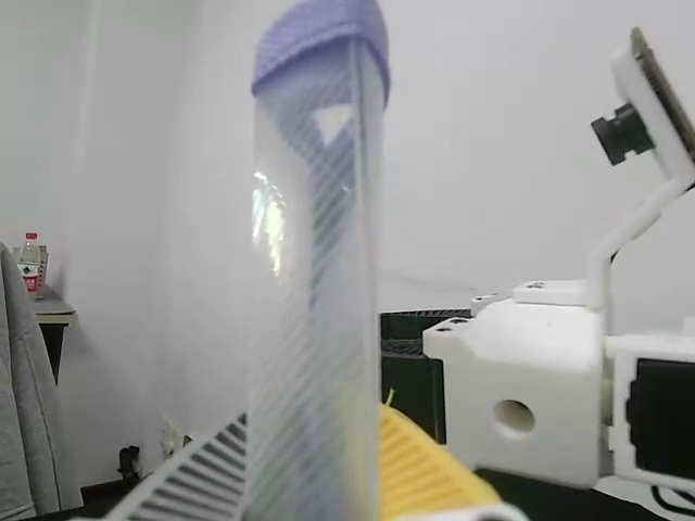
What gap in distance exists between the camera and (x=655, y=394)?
0.100 meters

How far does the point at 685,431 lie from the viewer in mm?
97

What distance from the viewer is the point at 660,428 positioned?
0.100 meters

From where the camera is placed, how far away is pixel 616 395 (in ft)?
0.340

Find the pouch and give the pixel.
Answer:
[315,281]
